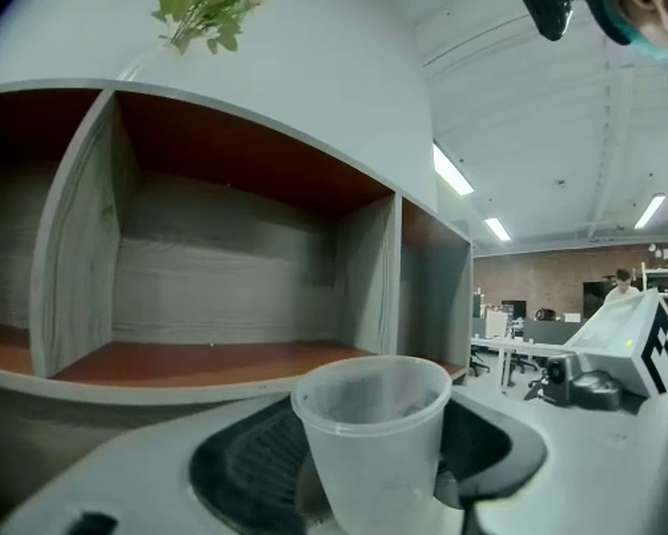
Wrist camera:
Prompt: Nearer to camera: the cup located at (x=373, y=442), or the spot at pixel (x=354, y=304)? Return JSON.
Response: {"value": "cup located at (x=373, y=442)"}

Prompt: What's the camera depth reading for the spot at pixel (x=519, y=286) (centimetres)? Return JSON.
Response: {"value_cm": 303.3}

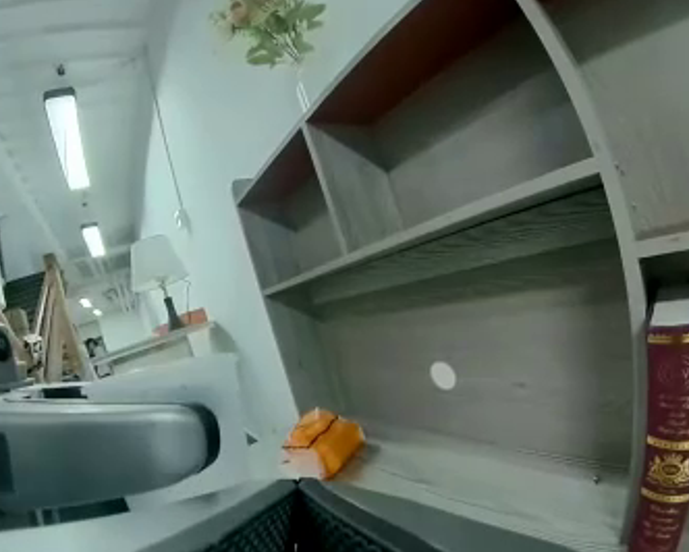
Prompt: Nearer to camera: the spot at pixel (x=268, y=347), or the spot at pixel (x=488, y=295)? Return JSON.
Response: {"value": "spot at pixel (x=488, y=295)"}

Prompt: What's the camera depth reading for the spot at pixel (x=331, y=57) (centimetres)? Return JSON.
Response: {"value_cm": 53.1}

